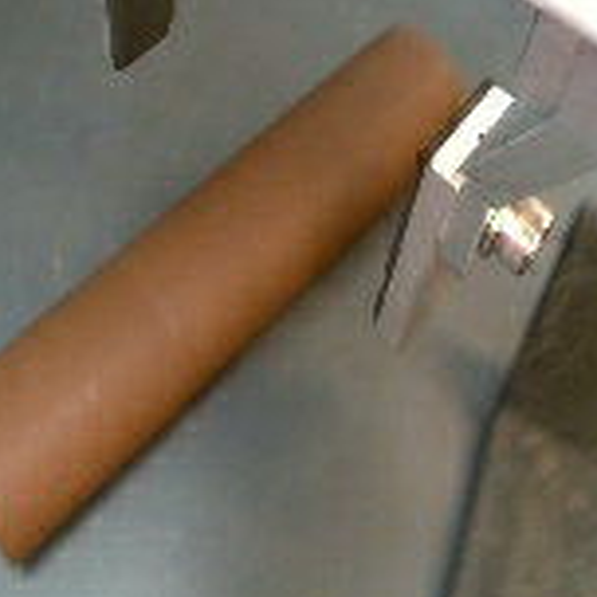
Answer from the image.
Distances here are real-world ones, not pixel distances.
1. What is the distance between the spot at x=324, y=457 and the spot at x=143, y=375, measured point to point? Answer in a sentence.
A straight line from the spot at x=324, y=457 to the spot at x=143, y=375 would be 0.047 m long.
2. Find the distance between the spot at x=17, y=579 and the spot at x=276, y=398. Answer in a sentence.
In the real scene, the spot at x=17, y=579 and the spot at x=276, y=398 are separated by 0.069 m, point to point.
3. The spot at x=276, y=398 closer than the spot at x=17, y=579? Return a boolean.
false
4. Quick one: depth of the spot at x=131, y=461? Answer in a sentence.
Along the camera's viewing axis, the spot at x=131, y=461 is 0.147 m out.
